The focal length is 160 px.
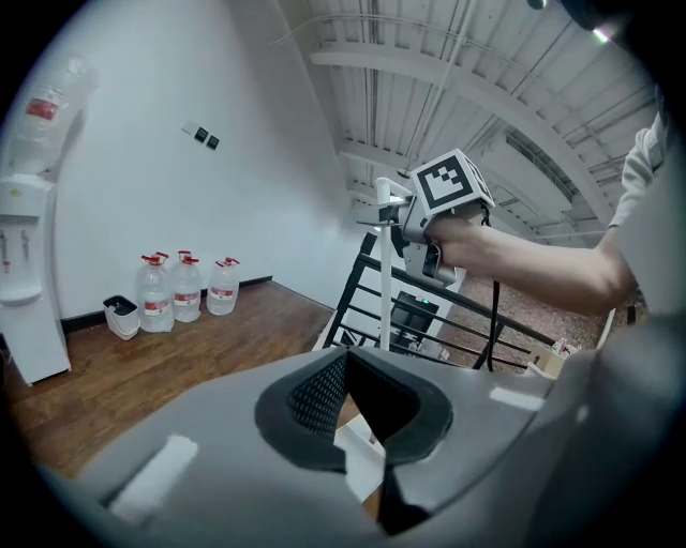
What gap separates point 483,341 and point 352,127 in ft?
20.891

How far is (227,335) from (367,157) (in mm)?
3334

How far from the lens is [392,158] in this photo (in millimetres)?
2584

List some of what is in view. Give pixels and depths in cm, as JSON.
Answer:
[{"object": "handle", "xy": [385, 272], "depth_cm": 30.7}]

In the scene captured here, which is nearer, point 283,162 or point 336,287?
point 283,162

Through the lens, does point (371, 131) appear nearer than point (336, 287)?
Yes

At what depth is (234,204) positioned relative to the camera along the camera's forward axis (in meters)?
1.347

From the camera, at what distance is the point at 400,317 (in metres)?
6.778

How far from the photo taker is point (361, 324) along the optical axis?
254.11 inches

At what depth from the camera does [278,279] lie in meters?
2.912

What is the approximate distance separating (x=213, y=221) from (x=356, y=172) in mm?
3837

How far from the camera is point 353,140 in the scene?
265.0 cm

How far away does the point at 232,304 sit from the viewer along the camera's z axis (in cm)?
137.7

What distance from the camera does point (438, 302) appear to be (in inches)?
249.42

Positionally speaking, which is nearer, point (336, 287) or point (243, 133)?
point (243, 133)

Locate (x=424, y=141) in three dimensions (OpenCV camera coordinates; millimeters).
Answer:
(1262, -1996, 1980)

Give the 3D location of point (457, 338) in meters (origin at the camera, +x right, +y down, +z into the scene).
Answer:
(4.171, 2.555, 5.005)

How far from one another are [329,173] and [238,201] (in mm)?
2172
